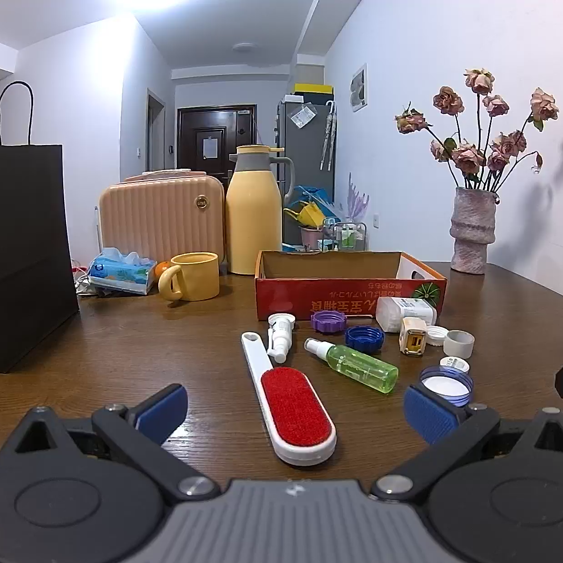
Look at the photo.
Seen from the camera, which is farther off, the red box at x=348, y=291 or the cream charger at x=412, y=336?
That would be the red box.
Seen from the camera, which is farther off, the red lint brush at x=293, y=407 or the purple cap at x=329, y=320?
That would be the purple cap.
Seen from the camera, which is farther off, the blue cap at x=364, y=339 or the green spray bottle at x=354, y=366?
That would be the blue cap.
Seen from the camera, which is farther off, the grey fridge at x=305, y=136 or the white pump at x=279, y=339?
That would be the grey fridge.
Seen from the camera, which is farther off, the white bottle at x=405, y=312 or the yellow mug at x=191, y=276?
That would be the yellow mug.
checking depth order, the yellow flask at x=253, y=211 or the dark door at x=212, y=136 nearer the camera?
Pretty sure it's the yellow flask.
